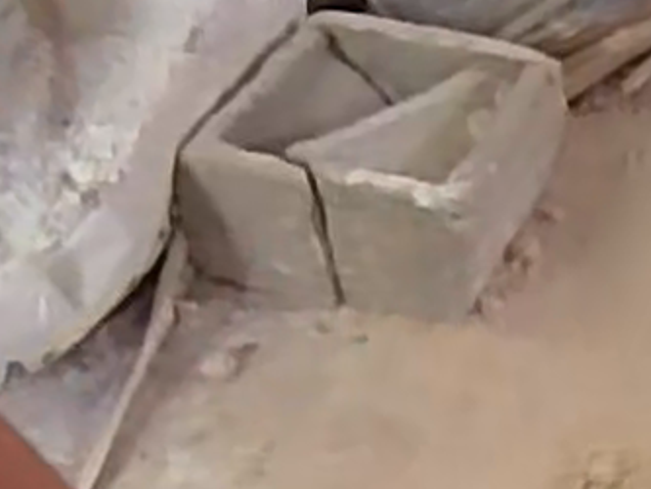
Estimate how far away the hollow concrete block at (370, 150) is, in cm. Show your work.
Edge pixels: (178, 162), (555, 162)
Physical span ≈ 25.5 cm
Span in pixels = 555 - 178 = 377 px
Focal length ≈ 1450 px
Distance from the camera = focal length * physical span / span in pixels = 1450 * 25.5 / 377 = 98.1 cm
